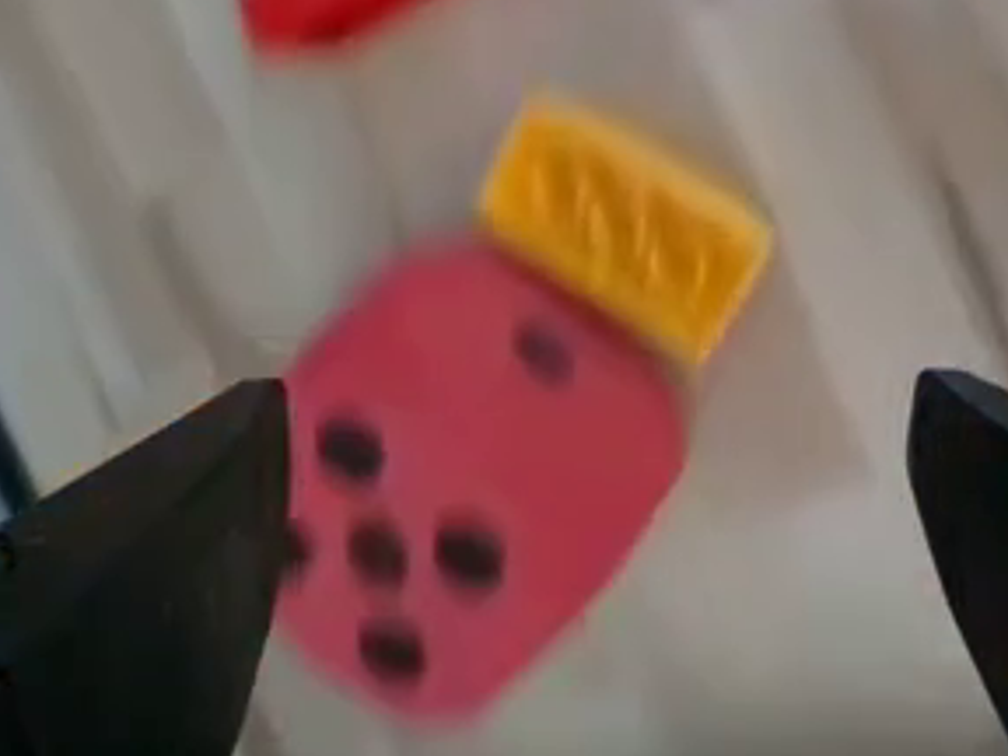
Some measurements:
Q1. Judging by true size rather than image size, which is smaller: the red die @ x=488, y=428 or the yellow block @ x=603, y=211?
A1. yellow block

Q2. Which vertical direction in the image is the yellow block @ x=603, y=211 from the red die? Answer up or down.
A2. up

